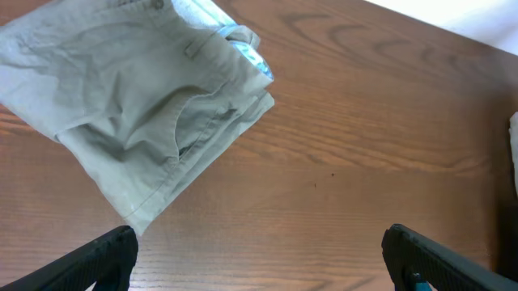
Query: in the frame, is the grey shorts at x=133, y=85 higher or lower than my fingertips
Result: In the frame, the grey shorts at x=133, y=85 appears higher than the fingertips.
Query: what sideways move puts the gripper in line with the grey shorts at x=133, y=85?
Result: Best guess: 5.7 in left.
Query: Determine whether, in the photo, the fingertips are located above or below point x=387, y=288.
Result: The fingertips appear above point x=387, y=288 in the photo.
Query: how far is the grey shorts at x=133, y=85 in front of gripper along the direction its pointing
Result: 8.9 in.
